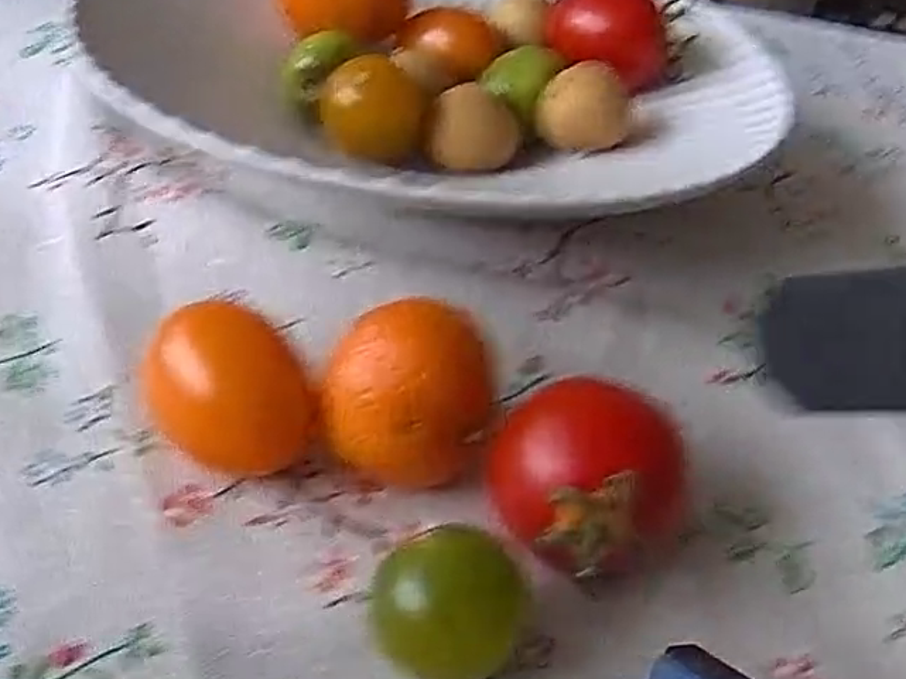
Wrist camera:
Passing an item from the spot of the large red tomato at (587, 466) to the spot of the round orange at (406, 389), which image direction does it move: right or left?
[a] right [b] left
[b]
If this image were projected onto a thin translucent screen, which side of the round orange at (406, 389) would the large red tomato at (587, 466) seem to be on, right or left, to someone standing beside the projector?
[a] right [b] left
[a]
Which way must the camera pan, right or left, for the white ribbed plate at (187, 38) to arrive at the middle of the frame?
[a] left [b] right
[a]
